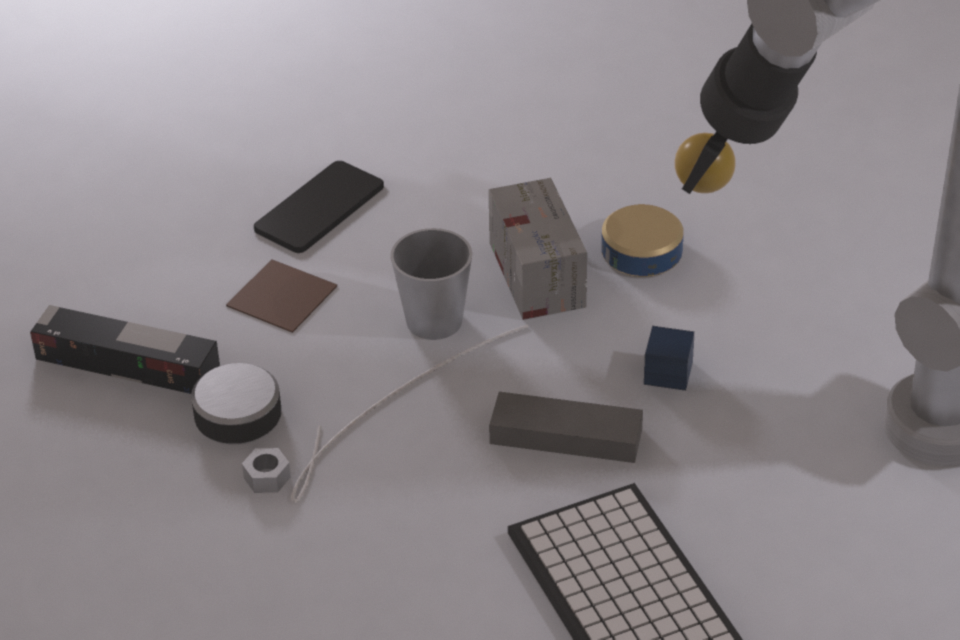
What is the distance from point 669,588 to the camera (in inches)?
77.08

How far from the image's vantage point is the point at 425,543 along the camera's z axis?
2026 millimetres

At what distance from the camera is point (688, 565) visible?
6.501ft

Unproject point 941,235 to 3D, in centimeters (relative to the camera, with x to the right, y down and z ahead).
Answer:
(40.6, -7.4, 194.7)

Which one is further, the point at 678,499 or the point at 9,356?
the point at 9,356

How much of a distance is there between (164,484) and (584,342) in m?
0.445

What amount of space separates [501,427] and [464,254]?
8.06 inches

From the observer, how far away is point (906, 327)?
2016mm

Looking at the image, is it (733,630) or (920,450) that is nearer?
(733,630)

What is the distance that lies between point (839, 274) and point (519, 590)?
0.543m

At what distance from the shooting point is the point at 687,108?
8.247ft

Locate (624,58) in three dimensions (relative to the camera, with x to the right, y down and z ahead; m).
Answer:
(0.169, -0.306, 2.589)

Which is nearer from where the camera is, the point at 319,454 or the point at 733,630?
the point at 733,630

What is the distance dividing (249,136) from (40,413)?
18.65 inches

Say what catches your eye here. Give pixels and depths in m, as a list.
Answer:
- phone (318, 206): 2.382 m
- can (642, 240): 2.287 m

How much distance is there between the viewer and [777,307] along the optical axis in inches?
88.91

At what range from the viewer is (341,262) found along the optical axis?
232.5 cm

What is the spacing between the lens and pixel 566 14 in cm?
265.9
